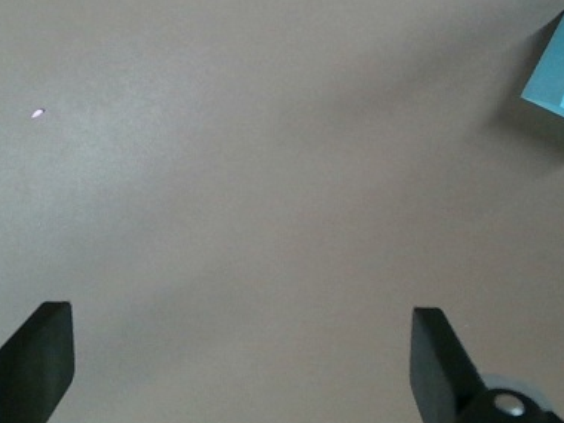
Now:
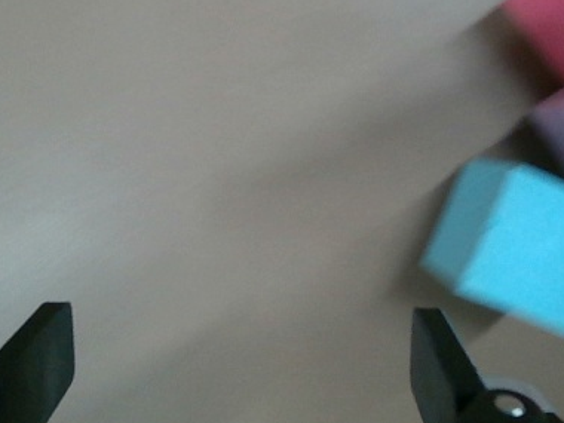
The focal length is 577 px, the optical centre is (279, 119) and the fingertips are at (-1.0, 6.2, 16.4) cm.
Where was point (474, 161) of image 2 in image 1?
out of view
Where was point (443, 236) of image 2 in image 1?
[544, 69]
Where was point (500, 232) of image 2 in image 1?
out of view
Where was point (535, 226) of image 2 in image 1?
out of view
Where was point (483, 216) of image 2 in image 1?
out of view
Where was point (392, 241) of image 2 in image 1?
[492, 79]
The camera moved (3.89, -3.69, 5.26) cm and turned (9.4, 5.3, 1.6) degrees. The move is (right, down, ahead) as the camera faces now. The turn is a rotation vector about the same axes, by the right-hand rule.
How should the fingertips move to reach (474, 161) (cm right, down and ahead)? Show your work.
Match in image 1: out of view, so can't triangulate
Depth by eye ≈ 30.6 cm
Right of the camera = (x − centre x) × depth / focal length = (474 − 279) × 30.6 / 577 = 10.3 cm
Down from the camera = (y − centre y) × depth / focal length = (161 − 119) × 30.6 / 577 = 2.2 cm
Offset = (right, down, depth) − fingertips = (10.3, 2.2, 30.6) − (-1.0, 6.2, 16.4) = (11.3, -4.0, 14.2) cm
Between the fingers? no
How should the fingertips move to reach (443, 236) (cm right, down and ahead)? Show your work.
Match in image 1: (544, 69)
Lens distortion: small
Corrected for the turn = (544, 69) rotated by (-9.4, -5.3, -1.6) degrees = (481, 158)
Parallax in y = 158 − 236 = -78 px
Pixels from centre = 158 − 119 = 39 px
Depth = (focal length × move down − pixels from centre × move ahead) / parallax = (577 × (-3.69) − 39 × 5.26) / (-78) = (-2129.13 − 205.14) / (-78) = -2334.27 / (-78) = 29.9 cm
Right of the camera = (x − centre x) × depth / focal length = (443 − 279) × 29.9 / 577 = 8.5 cm
Down from the camera = (y − centre y) × depth / focal length = (236 − 119) × 29.9 / 577 = 6.1 cm
Offset = (right, down, depth) − fingertips = (8.5, 6.1, 29.9) − (-1.0, 6.2, 16.4) = (9.5, -0.1, 13.5) cm
Between the fingers? no
